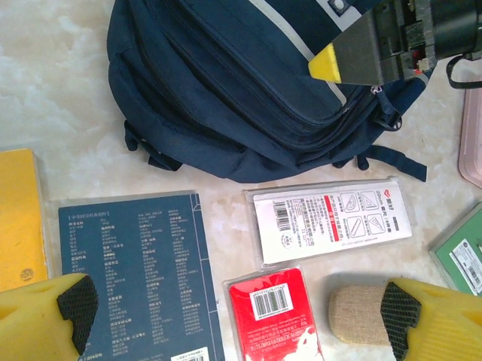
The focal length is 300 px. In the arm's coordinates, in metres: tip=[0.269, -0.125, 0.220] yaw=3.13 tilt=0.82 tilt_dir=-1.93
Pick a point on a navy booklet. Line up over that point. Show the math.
Navy booklet: pixel (139, 278)
Spot straight below the gripper: (163, 279)
Offset right in the image ≈ -0.021 m
Offset up in the image ≈ 0.000 m
Image right, in the arm's axes = (cos(yaw), sin(yaw)) = (cos(3.13), sin(3.13)) = (-1.000, 0.012)
Image up, in the arm's axes = (-sin(yaw), cos(yaw)) = (-0.012, -1.000)
Move = offset right · image right + offset up · image up = -0.021 · (-1.000, 0.012) + 0.000 · (-0.012, -1.000) = (0.021, 0.000) m
Target = tip + move = (0.269, -0.125) + (0.021, 0.000) = (0.290, -0.125) m
Length of the move = √(0.021² + 0.000²) = 0.021 m
Lined up to begin with (within 0.02 m)? 0.021 ≥ 0.02, so no
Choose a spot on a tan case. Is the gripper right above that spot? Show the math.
Tan case: pixel (358, 312)
Spot straight below the gripper: (163, 279)
Offset right in the image ≈ 0.208 m
Offset up in the image ≈ -0.035 m
Image right, in the arm's axes = (cos(yaw), sin(yaw)) = (cos(3.13), sin(3.13)) = (-1.000, 0.012)
Image up, in the arm's axes = (-sin(yaw), cos(yaw)) = (-0.012, -1.000)
Move = offset right · image right + offset up · image up = 0.208 · (-1.000, 0.012) + (-0.035) · (-0.012, -1.000) = (-0.208, 0.037) m
Target = tip + move = (0.269, -0.125) + (-0.208, 0.037) = (0.061, -0.088) m
Length of the move = √((-0.208)² + 0.037²) = 0.211 m
Lined up (within 0.02 m)? 0.211 ≥ 0.02, so no
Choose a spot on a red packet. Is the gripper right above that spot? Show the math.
Red packet: pixel (275, 317)
Spot straight below the gripper: (163, 279)
Offset right in the image ≈ 0.114 m
Offset up in the image ≈ -0.038 m
Image right, in the arm's axes = (cos(yaw), sin(yaw)) = (cos(3.13), sin(3.13)) = (-1.000, 0.012)
Image up, in the arm's axes = (-sin(yaw), cos(yaw)) = (-0.012, -1.000)
Move = offset right · image right + offset up · image up = 0.114 · (-1.000, 0.012) + (-0.038) · (-0.012, -1.000) = (-0.114, 0.039) m
Target = tip + move = (0.269, -0.125) + (-0.114, 0.039) = (0.155, -0.086) m
Length of the move = √((-0.114)² + 0.039²) = 0.120 m
Lined up (within 0.02 m)? 0.120 ≥ 0.02, so no
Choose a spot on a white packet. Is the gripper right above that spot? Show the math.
White packet: pixel (331, 221)
Spot straight below the gripper: (163, 279)
Offset right in the image ≈ 0.189 m
Offset up in the image ≈ 0.065 m
Image right, in the arm's axes = (cos(yaw), sin(yaw)) = (cos(3.13), sin(3.13)) = (-1.000, 0.012)
Image up, in the arm's axes = (-sin(yaw), cos(yaw)) = (-0.012, -1.000)
Move = offset right · image right + offset up · image up = 0.189 · (-1.000, 0.012) + 0.065 · (-0.012, -1.000) = (-0.190, -0.063) m
Target = tip + move = (0.269, -0.125) + (-0.190, -0.063) = (0.079, -0.188) m
Length of the move = √((-0.190)² + (-0.063)²) = 0.200 m
Lined up (within 0.02 m)? 0.200 ≥ 0.02, so no
